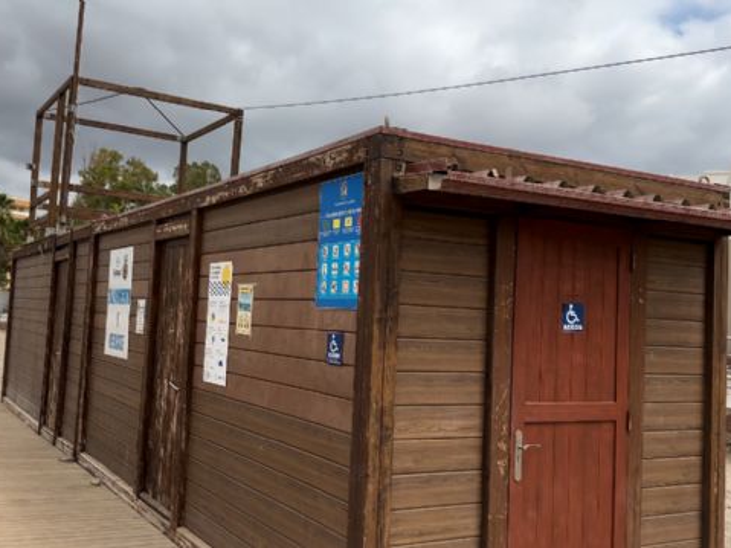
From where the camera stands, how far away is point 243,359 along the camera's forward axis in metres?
4.74

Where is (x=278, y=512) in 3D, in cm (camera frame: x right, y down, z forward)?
(-48, 132, 420)

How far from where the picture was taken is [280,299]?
14.3ft

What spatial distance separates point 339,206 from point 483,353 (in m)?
1.02

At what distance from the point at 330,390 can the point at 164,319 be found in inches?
117

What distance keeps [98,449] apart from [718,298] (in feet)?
19.1

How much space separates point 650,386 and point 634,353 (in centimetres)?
27

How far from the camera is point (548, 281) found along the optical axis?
398 centimetres

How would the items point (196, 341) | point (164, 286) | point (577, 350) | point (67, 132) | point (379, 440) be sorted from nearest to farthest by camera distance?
point (379, 440)
point (577, 350)
point (196, 341)
point (164, 286)
point (67, 132)

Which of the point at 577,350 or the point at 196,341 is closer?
the point at 577,350

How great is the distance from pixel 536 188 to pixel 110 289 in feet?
17.6

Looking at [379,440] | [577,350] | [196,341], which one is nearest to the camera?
[379,440]

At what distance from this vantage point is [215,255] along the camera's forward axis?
529cm

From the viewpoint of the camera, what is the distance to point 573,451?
4.06 metres

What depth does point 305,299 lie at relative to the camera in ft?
13.4

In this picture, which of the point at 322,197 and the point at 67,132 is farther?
the point at 67,132

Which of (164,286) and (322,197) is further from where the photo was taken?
(164,286)

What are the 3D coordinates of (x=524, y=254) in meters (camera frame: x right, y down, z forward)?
(0.80, -0.10, 3.91)

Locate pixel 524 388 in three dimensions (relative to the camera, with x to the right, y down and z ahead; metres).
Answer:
(0.79, 0.57, 3.86)

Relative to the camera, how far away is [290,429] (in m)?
4.14

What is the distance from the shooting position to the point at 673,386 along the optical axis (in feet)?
14.9

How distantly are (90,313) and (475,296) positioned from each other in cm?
565

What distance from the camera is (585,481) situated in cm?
411
